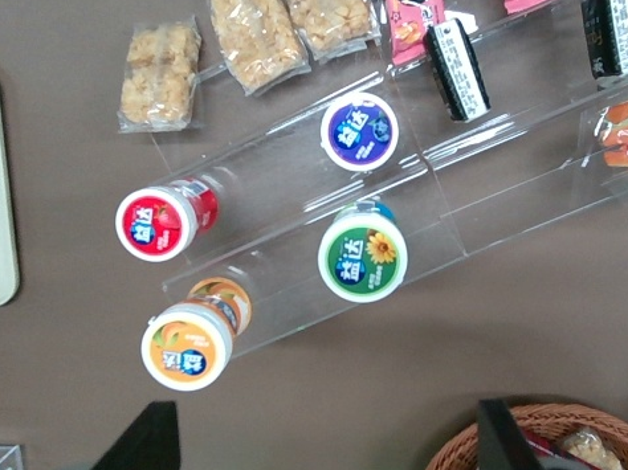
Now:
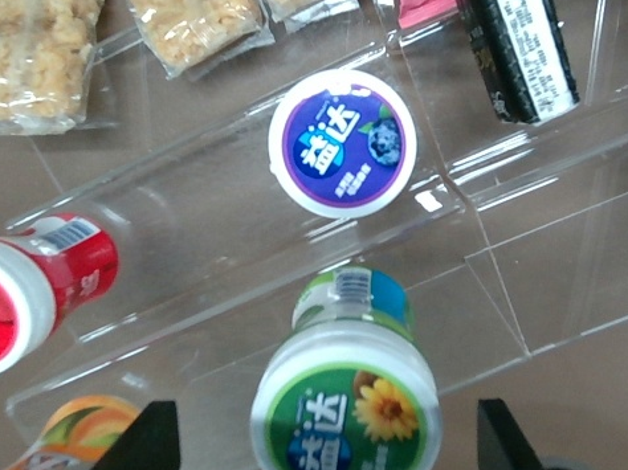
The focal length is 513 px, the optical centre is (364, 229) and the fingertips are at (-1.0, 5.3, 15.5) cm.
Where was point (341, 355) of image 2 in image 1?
[360, 221]
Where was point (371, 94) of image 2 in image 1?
[374, 105]
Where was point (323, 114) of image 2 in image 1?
[350, 115]
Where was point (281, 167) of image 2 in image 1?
[327, 143]
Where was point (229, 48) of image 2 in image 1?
[283, 75]
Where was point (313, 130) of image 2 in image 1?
[344, 123]
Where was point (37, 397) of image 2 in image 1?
[180, 280]
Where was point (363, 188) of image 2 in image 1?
[370, 154]
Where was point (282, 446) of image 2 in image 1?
[333, 266]
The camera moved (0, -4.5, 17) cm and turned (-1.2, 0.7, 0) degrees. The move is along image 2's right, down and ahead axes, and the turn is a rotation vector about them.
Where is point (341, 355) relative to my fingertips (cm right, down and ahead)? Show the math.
Match in image 1: (360, 221)
Lens distortion: small
With the camera's turn undone = (360, 221) rotated by (1.2, -0.7, 0) degrees = (354, 210)
Parallax in y = 210 - 355 = -145 px
Pixels from centre = 210 - 229 = -19 px
Depth = (focal length * move down - pixels from centre * move ahead) / parallax = (513 * (-4.5) - (-19) * 17) / (-145) = (-2308.5 - (-323)) / (-145) = -1985.5 / (-145) = 13.7 cm
Right of the camera = (x - centre x) * depth / focal length = (341 - 364) * 13.7 / 513 = -0.6 cm
Down from the camera = (y - centre y) * depth / focal length = (355 - 229) * 13.7 / 513 = 3.4 cm
Offset = (right, down, depth) - fingertips = (-0.6, 3.4, 13.7) - (-1.0, 5.3, 15.5) = (0.4, -1.9, -1.8) cm
Between the fingers? no
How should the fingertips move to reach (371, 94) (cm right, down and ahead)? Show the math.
Match in image 1: (374, 105)
Lens distortion: small
With the camera's turn undone = (374, 105) rotated by (1.2, -0.7, 0) degrees = (368, 94)
Parallax in x = 368 - 371 = -3 px, too small to triangulate
Estimated depth ~ 18.3 cm
Right of the camera = (x - centre x) * depth / focal length = (371 - 364) * 18.3 / 513 = 0.2 cm
Down from the camera = (y - centre y) * depth / focal length = (94 - 229) * 18.3 / 513 = -4.8 cm
Offset = (right, down, depth) - fingertips = (0.2, -4.8, 18.3) - (-1.0, 5.3, 15.5) = (1.2, -10.1, 2.8) cm
Between the fingers? no
